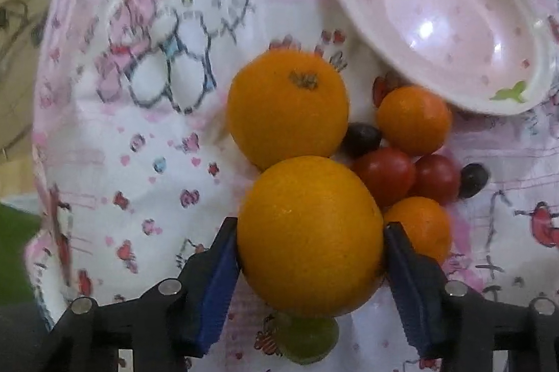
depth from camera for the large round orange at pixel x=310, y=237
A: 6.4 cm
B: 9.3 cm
B
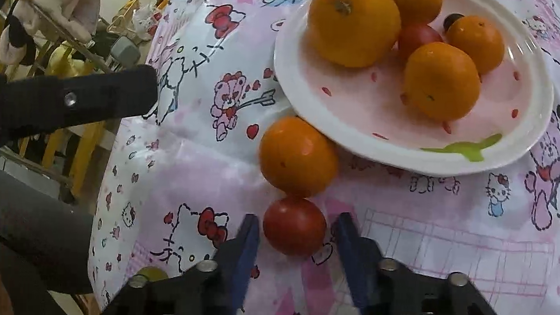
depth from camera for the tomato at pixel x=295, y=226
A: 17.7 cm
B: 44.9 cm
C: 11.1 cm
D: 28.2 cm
C
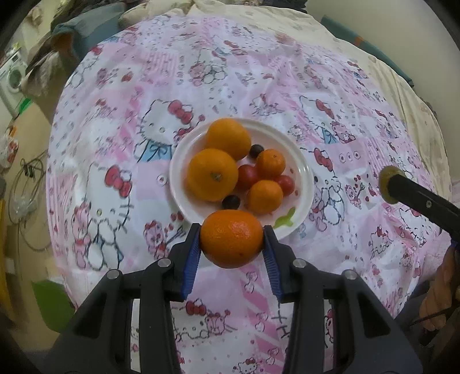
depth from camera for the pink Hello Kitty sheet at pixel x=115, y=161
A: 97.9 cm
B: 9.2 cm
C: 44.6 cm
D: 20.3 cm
D
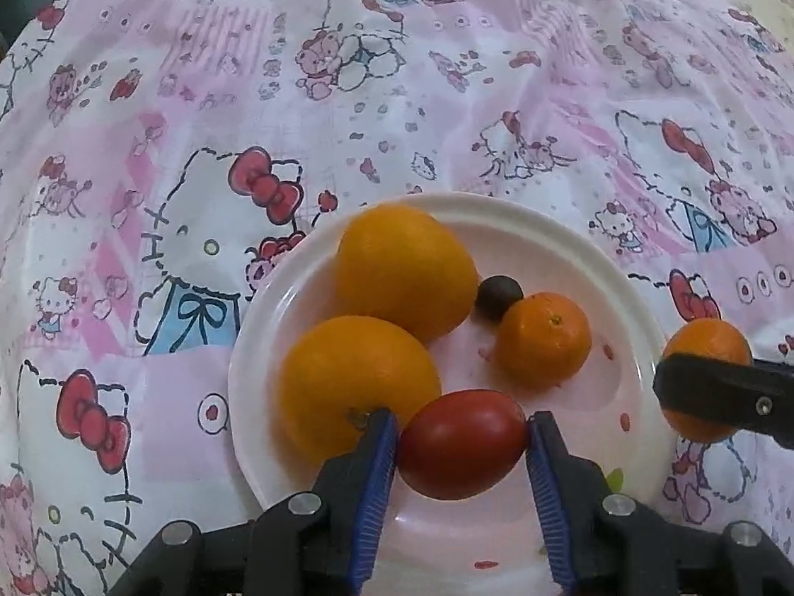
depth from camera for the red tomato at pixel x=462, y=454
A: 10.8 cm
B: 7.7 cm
A
